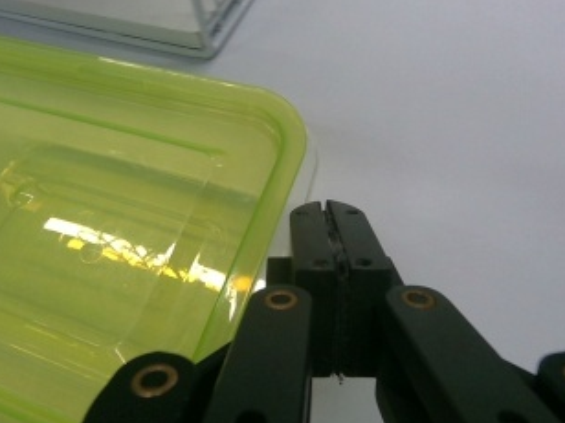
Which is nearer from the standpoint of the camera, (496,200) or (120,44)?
(496,200)

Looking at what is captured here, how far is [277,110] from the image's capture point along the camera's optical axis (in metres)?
0.180

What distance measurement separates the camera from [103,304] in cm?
14.3

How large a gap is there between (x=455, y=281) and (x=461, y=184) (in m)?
0.043

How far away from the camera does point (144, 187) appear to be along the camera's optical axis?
172 millimetres

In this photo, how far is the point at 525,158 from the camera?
16.9 cm

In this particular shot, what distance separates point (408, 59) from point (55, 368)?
0.657ft

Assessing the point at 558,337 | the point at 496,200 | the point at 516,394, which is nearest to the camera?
the point at 516,394

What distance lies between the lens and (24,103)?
0.657 feet

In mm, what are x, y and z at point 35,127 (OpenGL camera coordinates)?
(-118, 41, -192)

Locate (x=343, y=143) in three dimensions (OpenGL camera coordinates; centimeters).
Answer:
(2.8, 3.0, -17.8)

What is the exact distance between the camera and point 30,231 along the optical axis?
16.7 centimetres

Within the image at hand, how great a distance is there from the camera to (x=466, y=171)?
0.551ft

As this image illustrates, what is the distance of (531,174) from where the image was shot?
0.165 meters

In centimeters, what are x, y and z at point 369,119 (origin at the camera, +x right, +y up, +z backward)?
(4.0, 4.3, -18.4)

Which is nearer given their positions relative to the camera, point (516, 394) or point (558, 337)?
point (516, 394)

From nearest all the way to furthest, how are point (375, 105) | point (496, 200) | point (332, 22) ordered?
point (496, 200)
point (375, 105)
point (332, 22)

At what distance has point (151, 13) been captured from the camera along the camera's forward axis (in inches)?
8.19

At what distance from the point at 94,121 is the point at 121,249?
7.1 cm

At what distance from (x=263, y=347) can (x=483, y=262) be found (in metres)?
0.119

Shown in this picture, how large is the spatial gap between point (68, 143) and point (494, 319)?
0.635 ft

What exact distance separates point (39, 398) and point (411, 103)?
0.185 m

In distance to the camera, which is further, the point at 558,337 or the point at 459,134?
the point at 459,134
